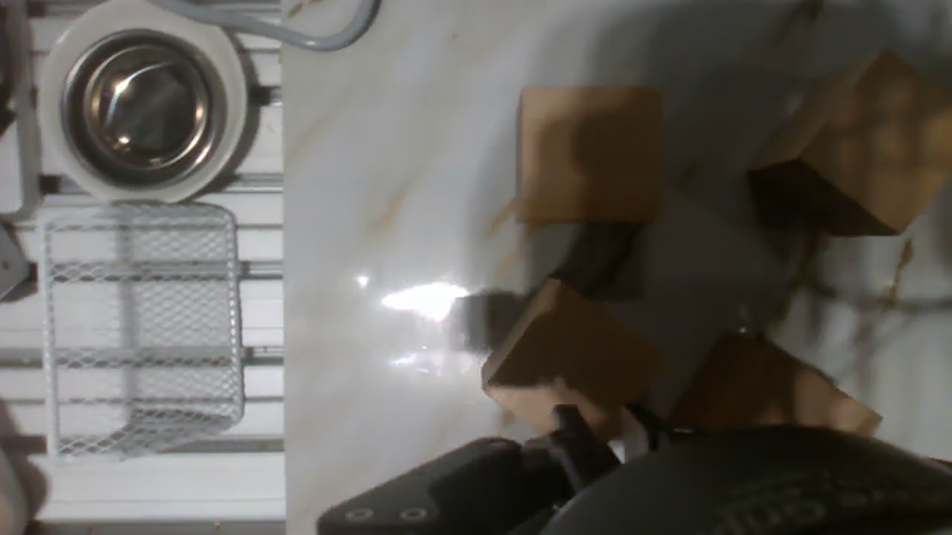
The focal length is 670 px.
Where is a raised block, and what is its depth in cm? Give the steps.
Pixel: (568, 357)
Endpoints: (535, 427), (609, 315)
Size in pixels = √((609 − 535)² + (427 − 315)²) = 134 px
Real size ≈ 5.9 cm
Distance from the camera = focal length × real size / size in pixels = 670 × 5.9 / 134 = 29.5 cm
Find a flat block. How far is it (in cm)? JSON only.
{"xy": [589, 153], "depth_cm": 29.1}
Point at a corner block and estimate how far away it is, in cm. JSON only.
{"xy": [853, 141], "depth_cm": 29.2}
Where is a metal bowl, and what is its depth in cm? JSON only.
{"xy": [134, 97], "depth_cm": 33.8}
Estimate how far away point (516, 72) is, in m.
0.348
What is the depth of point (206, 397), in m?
0.355
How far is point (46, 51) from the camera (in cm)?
35.1
